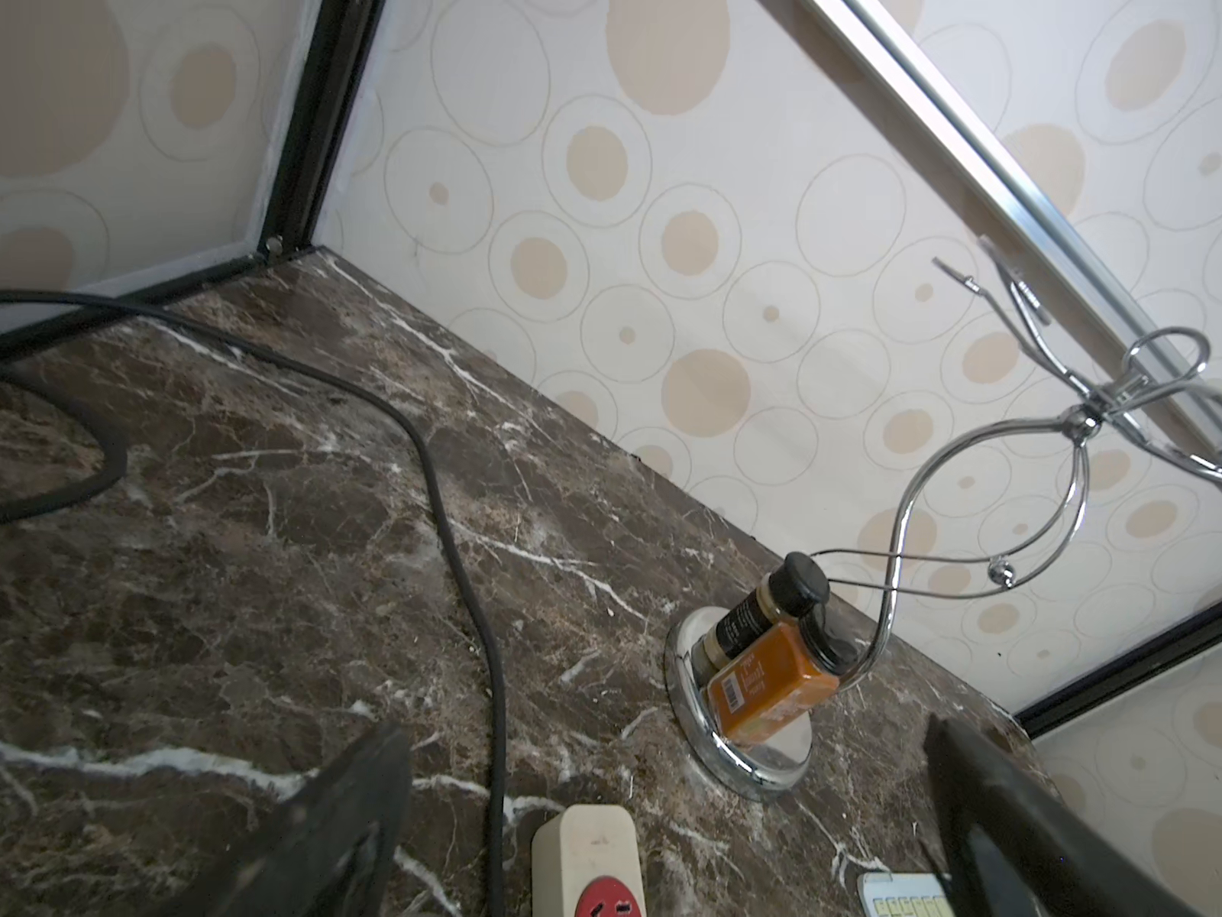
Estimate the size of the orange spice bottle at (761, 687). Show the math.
True span ~ 10.5 cm
Edge pixels: (716, 719), (838, 636)
Span in pixels = sqrt((838 - 716)**2 + (719 - 636)**2) = 148 px
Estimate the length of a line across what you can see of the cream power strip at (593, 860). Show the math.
True span ~ 5.3 cm
Edge pixels: (532, 860), (638, 860)
Span in pixels = 638 - 532 = 106 px
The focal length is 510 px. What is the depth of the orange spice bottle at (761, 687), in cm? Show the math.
Depth = focal length * true span / span in pixels = 510 * 10.5 / 148 = 36.2 cm
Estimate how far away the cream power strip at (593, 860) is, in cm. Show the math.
Depth = focal length * true span / span in pixels = 510 * 5.3 / 106 = 25.5 cm
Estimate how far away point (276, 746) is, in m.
0.227
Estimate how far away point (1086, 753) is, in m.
0.783
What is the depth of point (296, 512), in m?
0.303
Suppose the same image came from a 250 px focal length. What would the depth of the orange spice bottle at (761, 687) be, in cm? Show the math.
Depth = focal length * true span / span in pixels = 250 * 10.5 / 148 = 17.7 cm
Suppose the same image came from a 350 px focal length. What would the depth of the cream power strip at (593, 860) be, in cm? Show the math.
Depth = focal length * true span / span in pixels = 350 * 5.3 / 106 = 17.5 cm
